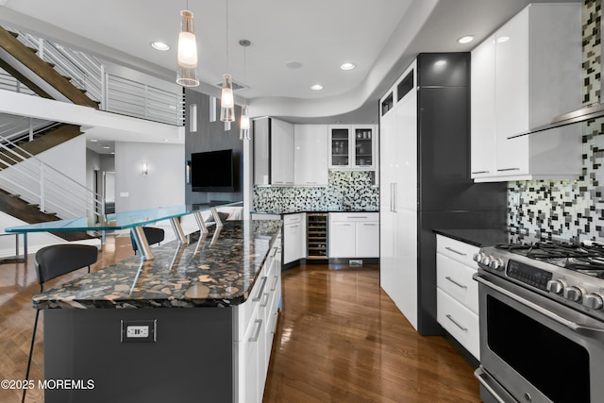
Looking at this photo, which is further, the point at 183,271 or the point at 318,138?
the point at 318,138

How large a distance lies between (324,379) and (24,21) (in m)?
3.62

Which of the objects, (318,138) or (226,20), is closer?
(226,20)

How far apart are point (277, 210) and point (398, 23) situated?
3713 mm

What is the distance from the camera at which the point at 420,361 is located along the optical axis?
234 cm

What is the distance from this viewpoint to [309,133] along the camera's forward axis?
561 centimetres

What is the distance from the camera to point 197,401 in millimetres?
1062

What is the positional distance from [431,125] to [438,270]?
125 centimetres

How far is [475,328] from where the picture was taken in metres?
2.13

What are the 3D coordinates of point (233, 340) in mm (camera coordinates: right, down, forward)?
(-235, 476, 1085)

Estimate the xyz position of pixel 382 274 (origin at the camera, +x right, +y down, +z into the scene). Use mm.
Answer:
(1011, 910, 3963)

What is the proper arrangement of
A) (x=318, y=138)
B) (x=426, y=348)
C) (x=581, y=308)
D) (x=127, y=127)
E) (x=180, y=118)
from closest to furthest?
1. (x=581, y=308)
2. (x=426, y=348)
3. (x=318, y=138)
4. (x=127, y=127)
5. (x=180, y=118)

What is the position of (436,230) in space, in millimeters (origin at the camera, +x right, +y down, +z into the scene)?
(1151, 250, 2707)

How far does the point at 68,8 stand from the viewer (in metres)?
2.50

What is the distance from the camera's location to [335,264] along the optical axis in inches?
211

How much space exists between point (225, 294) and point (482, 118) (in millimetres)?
2438

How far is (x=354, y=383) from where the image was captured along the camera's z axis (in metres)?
2.08

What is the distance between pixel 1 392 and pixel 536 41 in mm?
3958

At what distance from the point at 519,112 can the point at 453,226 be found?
1.06 meters

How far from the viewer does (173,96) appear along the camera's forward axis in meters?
9.05

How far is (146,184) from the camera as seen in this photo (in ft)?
30.2

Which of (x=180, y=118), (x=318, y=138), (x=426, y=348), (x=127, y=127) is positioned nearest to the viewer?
(x=426, y=348)
